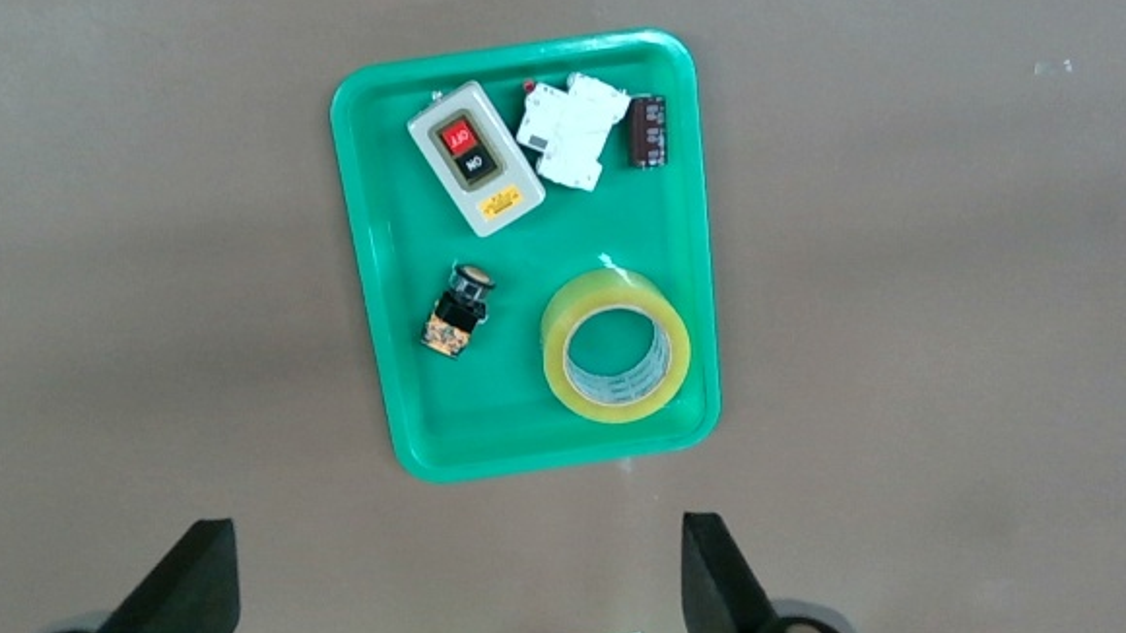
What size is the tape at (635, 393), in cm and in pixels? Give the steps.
Physical size ≈ 11.7 cm
Edge pixels: (616, 268), (616, 422)
Size in the image = 422 − 268 = 154 px
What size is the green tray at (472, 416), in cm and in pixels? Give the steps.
Physical size ≈ 33.0 cm
Edge pixels: (506, 48), (566, 465)
Size in the image = √((566 − 506)² + (465 − 48)²) = 421 px
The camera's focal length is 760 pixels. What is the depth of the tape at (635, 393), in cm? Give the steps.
Depth = focal length × physical size / size in the image = 760 × 11.7 / 154 = 57.7 cm
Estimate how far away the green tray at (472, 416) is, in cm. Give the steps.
Depth = focal length × physical size / size in the image = 760 × 33.0 / 421 = 59.6 cm
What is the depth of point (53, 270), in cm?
58.0
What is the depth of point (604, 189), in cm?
58.0
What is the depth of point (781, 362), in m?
0.62
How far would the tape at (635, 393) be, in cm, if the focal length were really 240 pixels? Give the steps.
Depth = focal length × physical size / size in the image = 240 × 11.7 / 154 = 18.2 cm
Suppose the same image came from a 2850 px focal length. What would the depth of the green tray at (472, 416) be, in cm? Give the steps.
Depth = focal length × physical size / size in the image = 2850 × 33.0 / 421 = 223.4 cm
